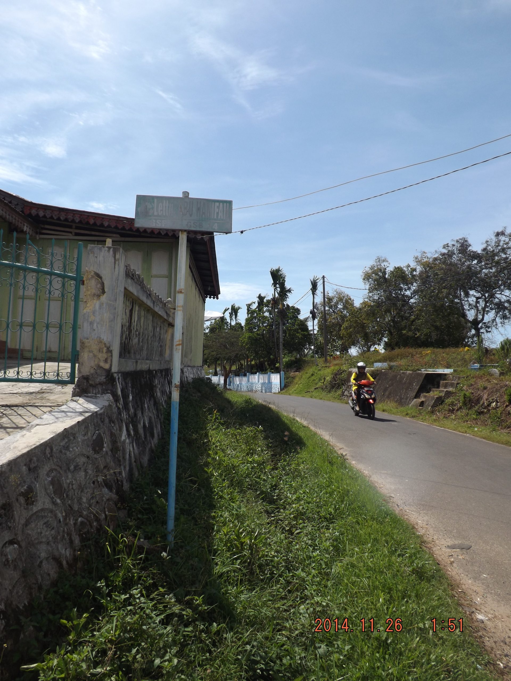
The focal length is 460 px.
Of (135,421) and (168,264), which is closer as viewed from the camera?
(135,421)

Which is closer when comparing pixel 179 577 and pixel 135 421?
pixel 179 577

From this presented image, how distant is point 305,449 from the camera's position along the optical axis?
749cm

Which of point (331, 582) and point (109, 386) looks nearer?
point (331, 582)

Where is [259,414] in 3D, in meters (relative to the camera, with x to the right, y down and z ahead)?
(0.09, 1.59, 9.79)

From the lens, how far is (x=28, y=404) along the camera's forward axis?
4070 millimetres

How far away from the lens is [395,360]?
931 inches

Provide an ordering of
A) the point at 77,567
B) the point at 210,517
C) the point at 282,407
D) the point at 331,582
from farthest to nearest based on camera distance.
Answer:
1. the point at 282,407
2. the point at 210,517
3. the point at 331,582
4. the point at 77,567

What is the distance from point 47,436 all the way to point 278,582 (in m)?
2.00

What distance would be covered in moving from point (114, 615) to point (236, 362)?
157 feet

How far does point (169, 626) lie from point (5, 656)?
31.6 inches

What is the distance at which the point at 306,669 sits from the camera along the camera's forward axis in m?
2.57

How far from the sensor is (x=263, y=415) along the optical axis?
9750 millimetres

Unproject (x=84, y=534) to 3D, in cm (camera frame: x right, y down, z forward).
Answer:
(-111, 126, 297)

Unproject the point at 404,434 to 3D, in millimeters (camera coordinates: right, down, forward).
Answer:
(3192, 2007, 9828)

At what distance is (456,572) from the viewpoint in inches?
145

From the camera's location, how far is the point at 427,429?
10812 mm

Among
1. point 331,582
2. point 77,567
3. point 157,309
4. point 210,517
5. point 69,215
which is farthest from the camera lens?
point 69,215

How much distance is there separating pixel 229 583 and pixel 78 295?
289cm

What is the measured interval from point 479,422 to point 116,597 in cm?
1101

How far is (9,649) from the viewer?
214cm

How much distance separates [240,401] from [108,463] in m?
8.86

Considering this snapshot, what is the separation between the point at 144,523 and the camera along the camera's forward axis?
356 cm
